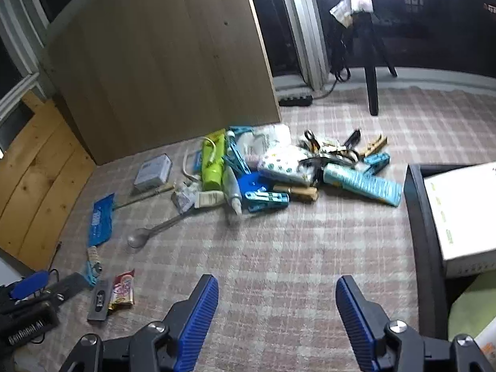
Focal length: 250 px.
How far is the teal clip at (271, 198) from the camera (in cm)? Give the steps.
Physical size ≈ 5.5 cm
Edges: (246, 202), (288, 196)
Size in the image = √((288 - 246)² + (202 - 196)²) = 42 px
Distance from the camera = focal length · physical size / size in the image = 250 · 5.5 / 42 = 32.7 cm
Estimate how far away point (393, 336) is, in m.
0.069
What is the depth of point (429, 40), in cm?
35.5
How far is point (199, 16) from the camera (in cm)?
30.0
